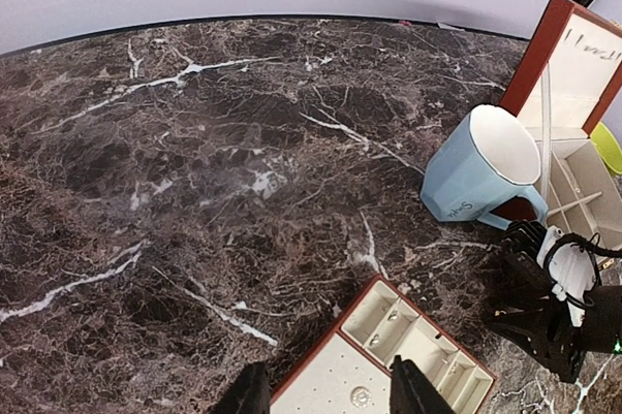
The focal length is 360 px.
Would you need to subtract from the blue mug's x-coordinate to reach the centre's x? Answer in JSON.

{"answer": "yes"}

If one sentence says the blue mug is not left of centre and another says the blue mug is not right of centre, which sentence is correct, the first or the second? Answer in JSON.

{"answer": "the first"}

